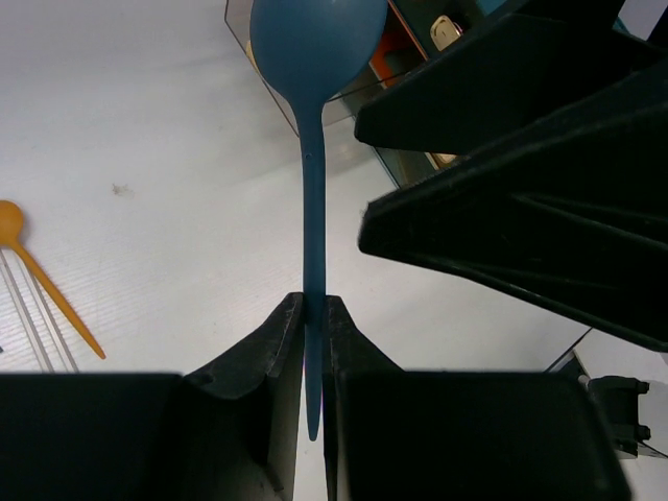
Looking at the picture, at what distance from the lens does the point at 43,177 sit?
398 mm

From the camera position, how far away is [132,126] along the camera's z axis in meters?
0.45

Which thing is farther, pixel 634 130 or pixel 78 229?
pixel 78 229

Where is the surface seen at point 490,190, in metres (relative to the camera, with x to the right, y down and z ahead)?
(0.033, -0.014, 0.084)

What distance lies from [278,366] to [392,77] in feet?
1.61

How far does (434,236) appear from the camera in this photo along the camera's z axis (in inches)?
3.67

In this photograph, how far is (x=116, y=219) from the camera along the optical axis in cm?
41.4

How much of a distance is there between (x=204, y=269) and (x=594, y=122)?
1.335ft

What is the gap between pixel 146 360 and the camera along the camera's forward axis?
1.271ft

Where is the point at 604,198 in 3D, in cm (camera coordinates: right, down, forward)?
(5.5, -1.2, 8.1)

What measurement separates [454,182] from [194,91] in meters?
0.49

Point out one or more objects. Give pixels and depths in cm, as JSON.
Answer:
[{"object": "blue spoon", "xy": [311, 157], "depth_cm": 12.0}]

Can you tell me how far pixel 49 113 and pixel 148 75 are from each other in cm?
11.6

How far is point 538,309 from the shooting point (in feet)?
2.00

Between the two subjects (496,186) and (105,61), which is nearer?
(496,186)

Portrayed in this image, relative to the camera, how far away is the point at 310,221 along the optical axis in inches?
4.95

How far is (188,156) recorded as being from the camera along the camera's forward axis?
0.47 meters

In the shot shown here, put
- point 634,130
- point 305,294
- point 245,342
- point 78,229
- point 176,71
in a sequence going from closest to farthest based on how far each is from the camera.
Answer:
1. point 634,130
2. point 245,342
3. point 305,294
4. point 78,229
5. point 176,71
